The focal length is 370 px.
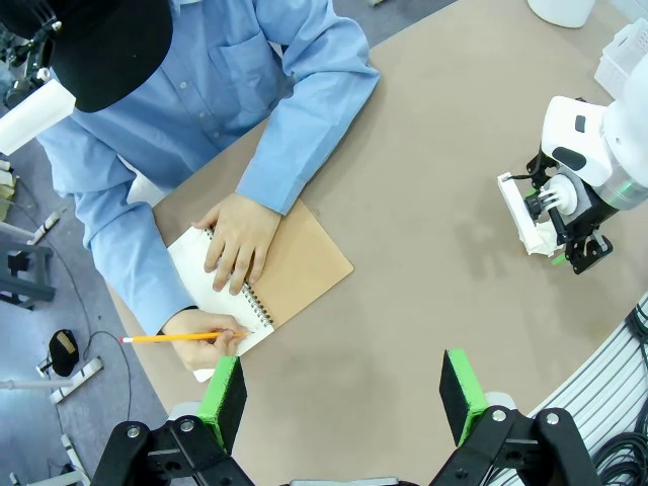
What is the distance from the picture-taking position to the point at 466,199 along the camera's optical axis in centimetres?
48.4

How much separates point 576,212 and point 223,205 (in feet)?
1.46

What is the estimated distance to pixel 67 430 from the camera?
1.51m

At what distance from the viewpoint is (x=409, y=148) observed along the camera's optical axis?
516 mm

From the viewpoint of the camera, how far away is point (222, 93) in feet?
1.83

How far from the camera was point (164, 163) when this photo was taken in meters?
0.59

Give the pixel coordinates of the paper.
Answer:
(541, 238)

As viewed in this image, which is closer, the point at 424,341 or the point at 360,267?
the point at 424,341

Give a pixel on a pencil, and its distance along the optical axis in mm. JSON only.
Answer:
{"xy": [173, 337], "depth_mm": 460}

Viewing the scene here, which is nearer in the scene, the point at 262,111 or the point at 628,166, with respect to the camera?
the point at 628,166

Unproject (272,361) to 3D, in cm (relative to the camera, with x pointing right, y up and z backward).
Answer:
(-7.1, -15.9, -49.3)

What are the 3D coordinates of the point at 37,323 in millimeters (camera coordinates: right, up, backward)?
(-1708, -450, -1687)

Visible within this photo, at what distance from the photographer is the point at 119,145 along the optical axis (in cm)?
50.9

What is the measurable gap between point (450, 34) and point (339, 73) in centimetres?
24.2

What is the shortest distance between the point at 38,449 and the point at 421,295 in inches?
98.78

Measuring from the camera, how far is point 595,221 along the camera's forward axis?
12.04 inches

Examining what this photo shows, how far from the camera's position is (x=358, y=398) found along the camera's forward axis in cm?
46.0

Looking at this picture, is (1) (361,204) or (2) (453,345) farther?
(1) (361,204)

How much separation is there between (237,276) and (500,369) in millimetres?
379
